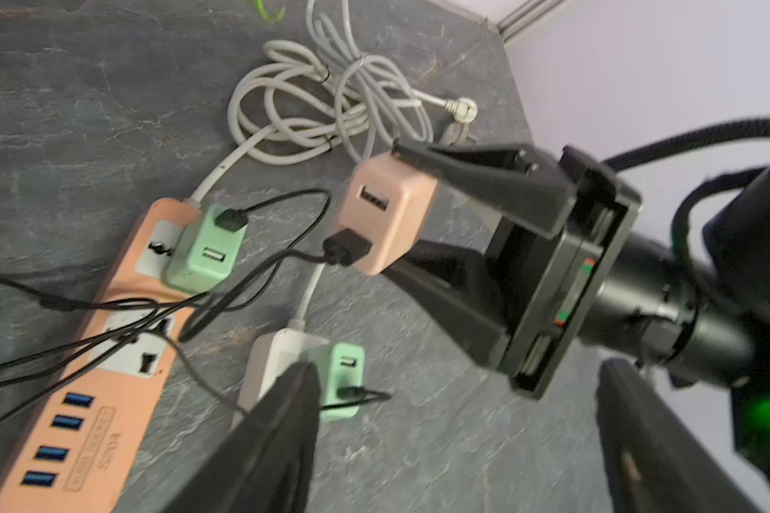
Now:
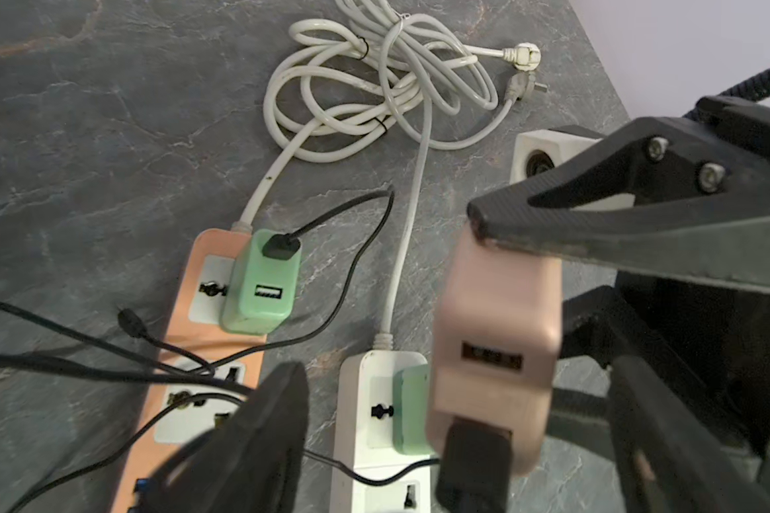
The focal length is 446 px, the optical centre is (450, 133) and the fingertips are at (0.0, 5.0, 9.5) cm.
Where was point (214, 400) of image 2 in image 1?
[146, 338]
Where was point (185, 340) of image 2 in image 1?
[129, 286]
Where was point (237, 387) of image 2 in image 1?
[163, 337]
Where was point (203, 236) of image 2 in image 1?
[159, 203]
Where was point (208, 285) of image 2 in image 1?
[156, 245]
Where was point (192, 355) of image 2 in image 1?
[140, 296]
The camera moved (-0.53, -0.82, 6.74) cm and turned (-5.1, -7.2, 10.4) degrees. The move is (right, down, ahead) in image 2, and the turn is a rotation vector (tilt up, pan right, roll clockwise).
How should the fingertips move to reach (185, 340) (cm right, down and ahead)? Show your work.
Same point in image 1: (129, 286)
Lens distortion: small
Corrected for the turn = (129, 286) rotated by (5.1, 7.2, -10.4) degrees = (240, 278)
Disparity in y = 278 − 340 = -62 px
Pixels from centre = 278 − 133 = 145 px
Depth = (focal length × move down − pixels from centre × move ahead) ÷ disparity = (446 × (-0.82) − 145 × 6.74) ÷ (-62) = (-365.72 − 977.3) ÷ (-62) = -1343.02 ÷ (-62) = 21.7 cm
Right of the camera ≈ -13.0 cm
Down from the camera ≈ 9.5 cm
From the fingertips = (right, down, depth) − fingertips = (-13.0, 9.5, 21.7) − (0.0, 5.0, 9.5) = (-13.0, 4.5, 12.2) cm
Between the fingers? no
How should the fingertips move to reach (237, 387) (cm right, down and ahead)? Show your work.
Same point in image 1: (163, 337)
Lens distortion: small
Corrected for the turn = (163, 337) rotated by (5.1, 7.2, -10.4) degrees = (278, 318)
Disparity in y = 318 − 387 = -69 px
Pixels from centre = 318 − 133 = 185 px
Depth = (focal length × move down − pixels from centre × move ahead) ÷ disparity = (446 × (-0.82) − 185 × 6.74) ÷ (-69) = (-365.72 − 1246.9) ÷ (-69) = -1612.62 ÷ (-69) = 23.4 cm
Right of the camera ≈ -11.3 cm
Down from the camera ≈ 12.5 cm
From the fingertips = (right, down, depth) − fingertips = (-11.3, 12.5, 23.4) − (0.0, 5.0, 9.5) = (-11.3, 7.5, 13.9) cm
Between the fingers? no
